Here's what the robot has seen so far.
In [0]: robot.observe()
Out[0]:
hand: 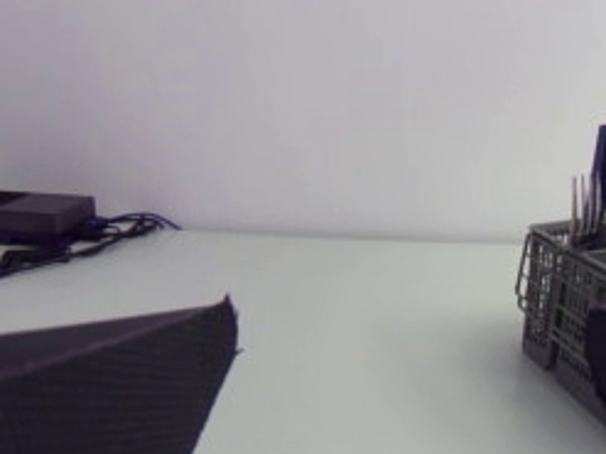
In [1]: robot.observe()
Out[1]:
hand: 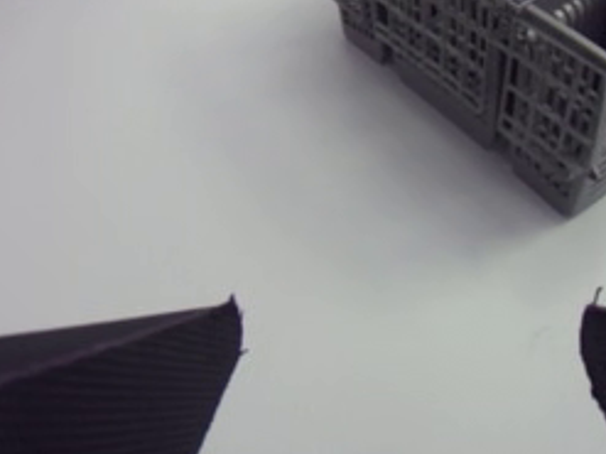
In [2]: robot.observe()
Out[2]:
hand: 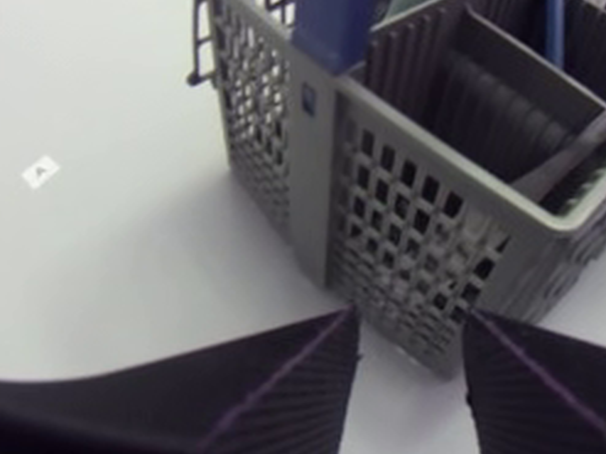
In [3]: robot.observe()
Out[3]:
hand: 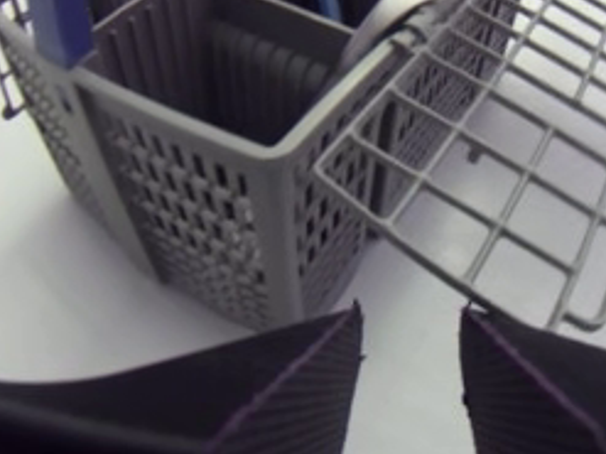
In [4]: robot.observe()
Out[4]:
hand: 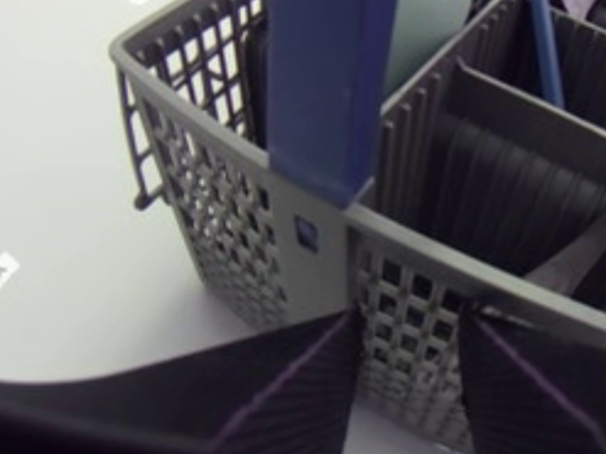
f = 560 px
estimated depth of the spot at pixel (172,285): 23 cm
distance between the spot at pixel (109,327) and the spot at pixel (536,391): 19 cm
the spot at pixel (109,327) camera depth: 22 cm
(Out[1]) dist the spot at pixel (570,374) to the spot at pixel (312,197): 17 cm
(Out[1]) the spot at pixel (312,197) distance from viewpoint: 32 cm
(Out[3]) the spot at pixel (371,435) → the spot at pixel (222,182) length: 11 cm
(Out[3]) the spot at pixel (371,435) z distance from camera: 20 cm
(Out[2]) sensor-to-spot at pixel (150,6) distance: 34 cm
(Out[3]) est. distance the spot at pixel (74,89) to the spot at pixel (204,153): 5 cm
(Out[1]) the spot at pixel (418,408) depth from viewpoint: 25 cm
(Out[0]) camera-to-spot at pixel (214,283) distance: 67 cm
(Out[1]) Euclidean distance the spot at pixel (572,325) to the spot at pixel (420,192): 11 cm
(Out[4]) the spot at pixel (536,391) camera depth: 6 cm
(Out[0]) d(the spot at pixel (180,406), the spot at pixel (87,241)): 78 cm
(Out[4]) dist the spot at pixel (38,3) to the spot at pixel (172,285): 30 cm
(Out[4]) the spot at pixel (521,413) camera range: 7 cm
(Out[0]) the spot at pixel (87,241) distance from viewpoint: 80 cm
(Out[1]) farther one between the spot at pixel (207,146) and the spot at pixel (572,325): the spot at pixel (207,146)
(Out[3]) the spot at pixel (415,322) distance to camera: 22 cm
